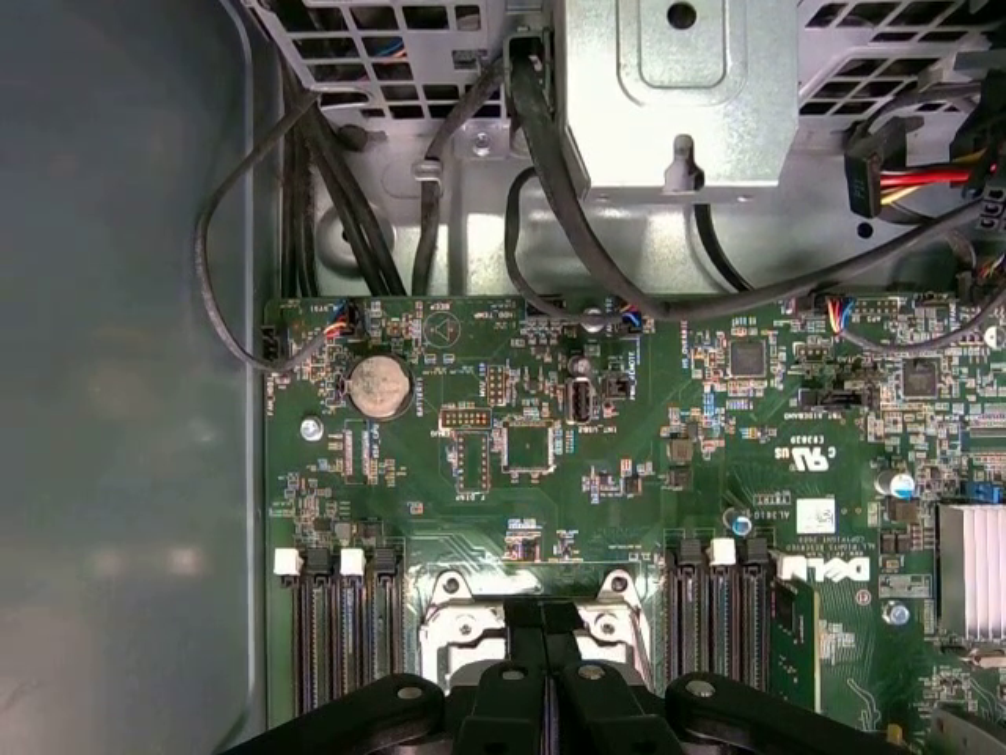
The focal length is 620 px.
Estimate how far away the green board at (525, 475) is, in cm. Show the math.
Physical size: about 22.8 cm
Edges: (266, 437), (936, 536)
Size in pixels = sqrt((936 - 266)^2 + (536 - 437)^2) = 677 px
Depth = focal length * physical size / size in pixels = 620 * 22.8 / 677 = 20.9 cm
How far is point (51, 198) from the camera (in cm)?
11.6
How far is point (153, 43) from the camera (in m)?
0.150
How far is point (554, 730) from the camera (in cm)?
11.2
